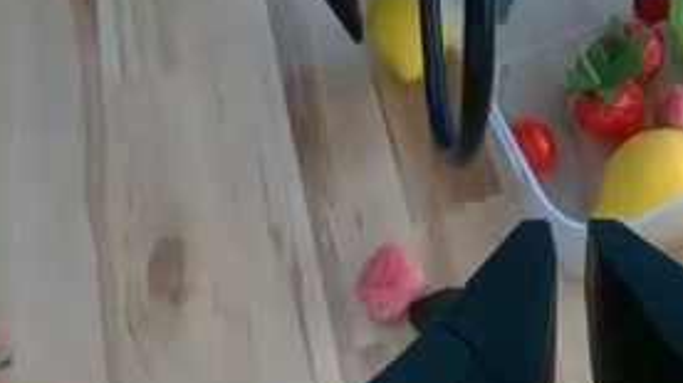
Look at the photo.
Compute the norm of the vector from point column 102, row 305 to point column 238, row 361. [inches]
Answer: Around 2.7 inches
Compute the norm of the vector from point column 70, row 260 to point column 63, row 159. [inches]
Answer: Around 2.1 inches
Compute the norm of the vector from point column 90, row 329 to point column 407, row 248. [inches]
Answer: Around 5.5 inches
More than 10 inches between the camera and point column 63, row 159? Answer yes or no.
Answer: Yes
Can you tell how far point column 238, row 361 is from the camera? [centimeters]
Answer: Around 35.7 centimeters
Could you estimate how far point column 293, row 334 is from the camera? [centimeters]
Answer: Around 35.7 centimeters
